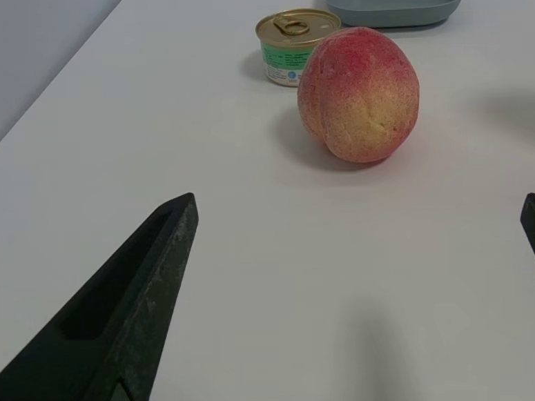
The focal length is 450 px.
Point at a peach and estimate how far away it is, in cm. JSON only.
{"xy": [358, 85], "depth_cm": 23.0}
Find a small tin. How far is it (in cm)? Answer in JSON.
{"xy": [290, 32], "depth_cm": 34.1}
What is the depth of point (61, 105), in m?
0.357
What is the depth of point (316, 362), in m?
0.187
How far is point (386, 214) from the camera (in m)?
0.246
